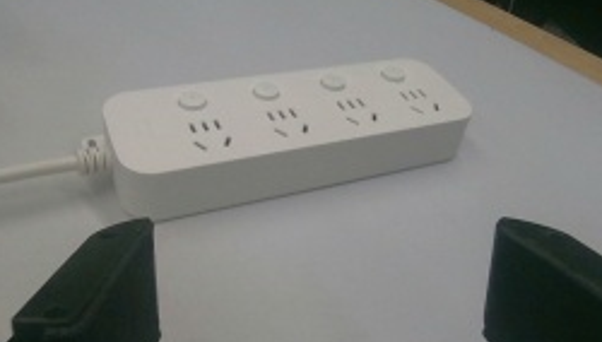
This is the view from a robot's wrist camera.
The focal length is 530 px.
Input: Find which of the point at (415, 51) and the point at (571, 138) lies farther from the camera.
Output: The point at (415, 51)
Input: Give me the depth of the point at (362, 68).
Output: Around 33.3 cm
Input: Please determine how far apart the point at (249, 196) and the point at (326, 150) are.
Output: Around 4.6 cm
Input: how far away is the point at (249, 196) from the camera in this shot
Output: Around 26.6 cm
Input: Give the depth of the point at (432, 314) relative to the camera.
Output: Around 23.8 cm
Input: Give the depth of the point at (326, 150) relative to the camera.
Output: Around 27.1 cm
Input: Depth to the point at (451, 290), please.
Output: Around 25.1 cm
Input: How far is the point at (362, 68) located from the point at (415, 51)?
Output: Around 11.9 cm
